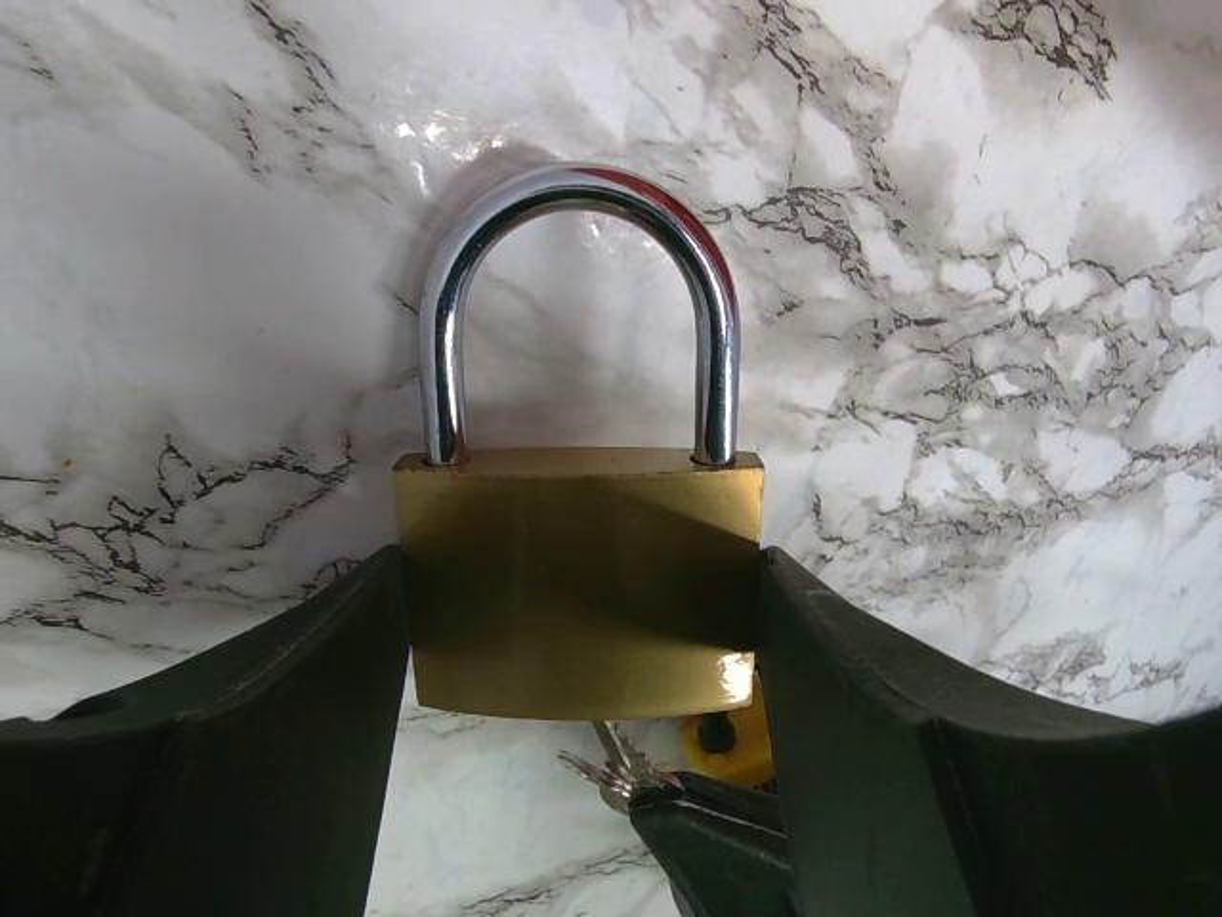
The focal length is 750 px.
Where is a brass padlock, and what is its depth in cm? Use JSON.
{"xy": [583, 581], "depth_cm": 13.4}
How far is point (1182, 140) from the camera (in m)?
0.227
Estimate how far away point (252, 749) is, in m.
0.078
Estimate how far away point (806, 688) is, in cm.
10.2
